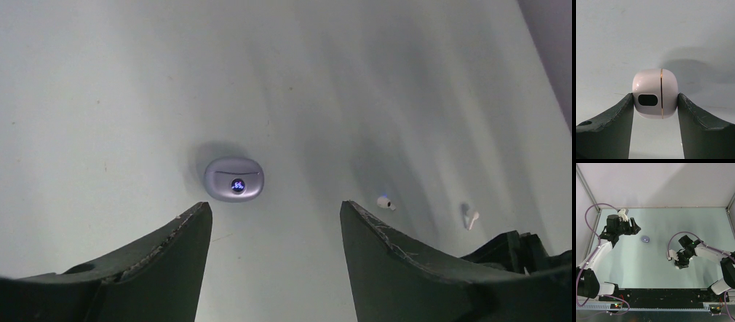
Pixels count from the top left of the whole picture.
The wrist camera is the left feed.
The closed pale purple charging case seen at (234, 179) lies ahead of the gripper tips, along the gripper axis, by 117 mm.
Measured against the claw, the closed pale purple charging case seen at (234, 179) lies left.
